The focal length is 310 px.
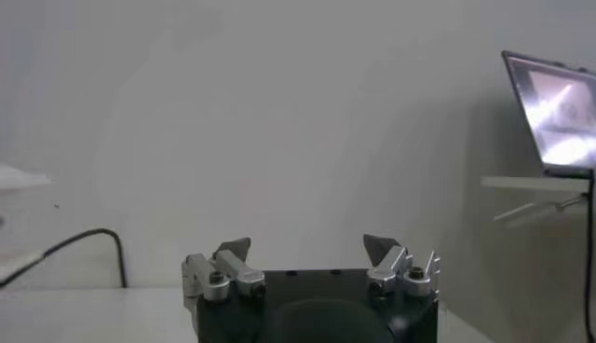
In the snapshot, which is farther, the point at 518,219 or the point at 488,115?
the point at 488,115

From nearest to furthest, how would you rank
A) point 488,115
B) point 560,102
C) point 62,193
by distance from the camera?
point 62,193 < point 560,102 < point 488,115

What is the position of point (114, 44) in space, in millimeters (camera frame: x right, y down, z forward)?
(-288, -205, 470)

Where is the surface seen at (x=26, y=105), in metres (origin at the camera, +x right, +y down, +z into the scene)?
(-0.404, -0.105, 0.448)

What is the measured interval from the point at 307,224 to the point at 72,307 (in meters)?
0.366

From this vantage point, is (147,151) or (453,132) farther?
(453,132)

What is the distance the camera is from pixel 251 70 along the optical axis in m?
0.520

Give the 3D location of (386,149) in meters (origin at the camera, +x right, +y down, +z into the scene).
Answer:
(0.164, -0.052, 0.580)

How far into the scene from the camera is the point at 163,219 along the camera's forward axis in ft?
1.655

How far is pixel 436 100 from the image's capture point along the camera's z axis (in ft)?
1.964

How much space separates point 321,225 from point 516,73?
0.441m

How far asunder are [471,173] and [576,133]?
178 mm

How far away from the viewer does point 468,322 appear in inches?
24.70

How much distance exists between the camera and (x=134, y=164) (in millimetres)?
491

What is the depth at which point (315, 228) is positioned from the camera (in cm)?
55.6

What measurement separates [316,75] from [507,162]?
0.442 m

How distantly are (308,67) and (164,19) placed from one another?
0.245 m

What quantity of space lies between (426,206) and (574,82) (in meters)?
0.371

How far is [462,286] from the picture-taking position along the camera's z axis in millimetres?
624

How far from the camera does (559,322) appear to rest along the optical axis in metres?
0.580

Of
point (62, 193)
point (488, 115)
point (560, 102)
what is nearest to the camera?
point (62, 193)

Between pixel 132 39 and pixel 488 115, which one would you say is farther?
pixel 488 115

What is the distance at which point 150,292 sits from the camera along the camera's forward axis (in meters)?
0.481
